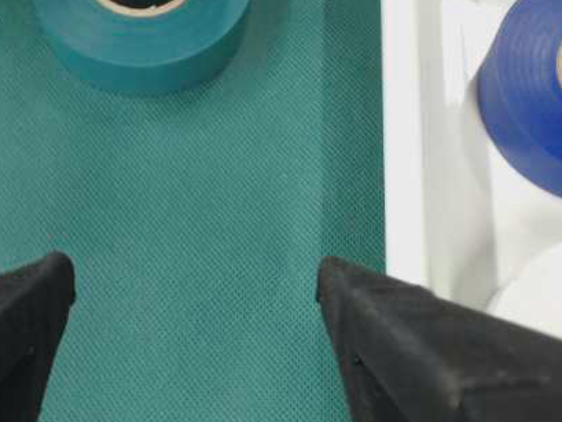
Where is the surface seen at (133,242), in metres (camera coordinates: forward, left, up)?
(0.271, 0.045, -0.010)

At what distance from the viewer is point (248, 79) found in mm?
296

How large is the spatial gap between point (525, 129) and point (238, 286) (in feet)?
0.321

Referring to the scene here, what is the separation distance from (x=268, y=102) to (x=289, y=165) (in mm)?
23

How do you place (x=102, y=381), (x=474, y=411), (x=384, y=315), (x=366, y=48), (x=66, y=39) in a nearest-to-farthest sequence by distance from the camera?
(x=474, y=411) → (x=384, y=315) → (x=102, y=381) → (x=66, y=39) → (x=366, y=48)

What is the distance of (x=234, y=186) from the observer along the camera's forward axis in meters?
0.281

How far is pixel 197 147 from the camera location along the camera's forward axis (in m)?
0.285

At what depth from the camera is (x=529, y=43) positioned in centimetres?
28.4

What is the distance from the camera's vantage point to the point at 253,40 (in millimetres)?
301

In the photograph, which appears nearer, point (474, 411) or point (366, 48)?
point (474, 411)

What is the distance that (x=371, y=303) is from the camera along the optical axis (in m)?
0.125

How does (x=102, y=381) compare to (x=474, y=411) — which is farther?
(x=102, y=381)

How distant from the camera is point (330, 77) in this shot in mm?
298

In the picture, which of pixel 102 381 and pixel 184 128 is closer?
pixel 102 381

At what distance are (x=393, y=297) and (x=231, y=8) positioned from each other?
179mm

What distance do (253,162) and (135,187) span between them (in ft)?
0.125

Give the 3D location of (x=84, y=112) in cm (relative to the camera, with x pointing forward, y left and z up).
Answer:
(28.7, 6.4, 3.2)

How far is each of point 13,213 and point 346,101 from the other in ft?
0.370

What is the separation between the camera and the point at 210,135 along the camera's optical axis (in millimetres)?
287

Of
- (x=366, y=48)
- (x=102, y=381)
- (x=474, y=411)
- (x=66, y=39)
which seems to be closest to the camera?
(x=474, y=411)

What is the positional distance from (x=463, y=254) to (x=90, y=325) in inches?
4.51

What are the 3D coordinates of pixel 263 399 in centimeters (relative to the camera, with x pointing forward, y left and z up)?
(25.5, 0.5, -5.4)

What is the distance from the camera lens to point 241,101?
0.959ft
